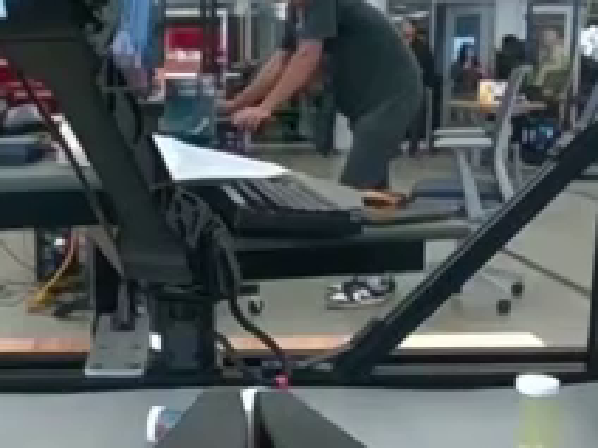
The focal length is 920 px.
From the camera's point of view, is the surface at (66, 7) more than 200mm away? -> yes
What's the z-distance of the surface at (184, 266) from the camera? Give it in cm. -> 76.2cm, roughly.
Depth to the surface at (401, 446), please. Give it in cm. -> It's roughly 70.8cm from the lens.
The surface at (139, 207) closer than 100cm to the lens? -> yes
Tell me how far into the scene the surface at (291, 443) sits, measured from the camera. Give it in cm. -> Around 8.8cm.
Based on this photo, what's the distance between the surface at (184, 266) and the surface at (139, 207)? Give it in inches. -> Roughly 3.0in.
